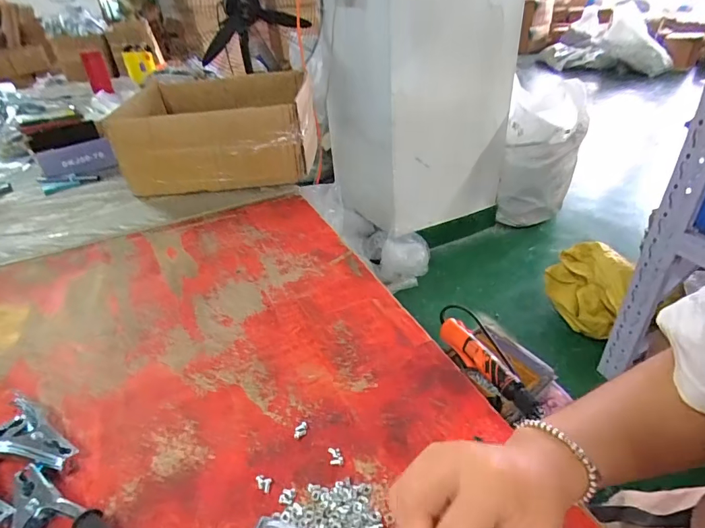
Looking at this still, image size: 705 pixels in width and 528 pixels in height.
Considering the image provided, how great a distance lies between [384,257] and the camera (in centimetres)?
184.2

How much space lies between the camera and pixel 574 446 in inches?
10.62

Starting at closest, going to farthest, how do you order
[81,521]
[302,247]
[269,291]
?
[81,521] → [269,291] → [302,247]

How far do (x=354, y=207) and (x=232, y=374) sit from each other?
1601 millimetres

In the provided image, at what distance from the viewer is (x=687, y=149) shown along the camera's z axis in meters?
0.96

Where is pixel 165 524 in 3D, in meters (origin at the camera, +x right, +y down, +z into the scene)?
(-0.154, 0.215, 0.346)

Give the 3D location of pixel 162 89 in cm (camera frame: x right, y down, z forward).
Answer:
(-50.7, -46.6, 112.0)

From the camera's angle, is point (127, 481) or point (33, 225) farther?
point (33, 225)

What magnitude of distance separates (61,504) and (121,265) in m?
0.43

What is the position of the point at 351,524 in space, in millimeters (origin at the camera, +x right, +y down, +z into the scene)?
(-1, 207, 333)

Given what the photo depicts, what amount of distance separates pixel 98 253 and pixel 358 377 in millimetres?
556

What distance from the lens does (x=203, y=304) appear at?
0.59 meters

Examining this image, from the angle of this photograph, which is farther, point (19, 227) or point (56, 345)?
point (19, 227)

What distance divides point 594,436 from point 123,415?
44.0 centimetres

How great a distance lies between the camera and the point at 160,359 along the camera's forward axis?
504 millimetres

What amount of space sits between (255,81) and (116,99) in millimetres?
572

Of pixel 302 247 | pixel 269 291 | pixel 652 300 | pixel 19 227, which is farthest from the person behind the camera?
pixel 652 300

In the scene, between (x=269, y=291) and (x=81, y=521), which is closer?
(x=81, y=521)

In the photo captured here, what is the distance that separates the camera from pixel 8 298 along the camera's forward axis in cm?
64.3

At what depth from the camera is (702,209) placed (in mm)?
987

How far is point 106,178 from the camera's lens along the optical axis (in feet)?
3.42

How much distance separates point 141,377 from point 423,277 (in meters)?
1.67

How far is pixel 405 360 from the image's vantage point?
1.554 feet
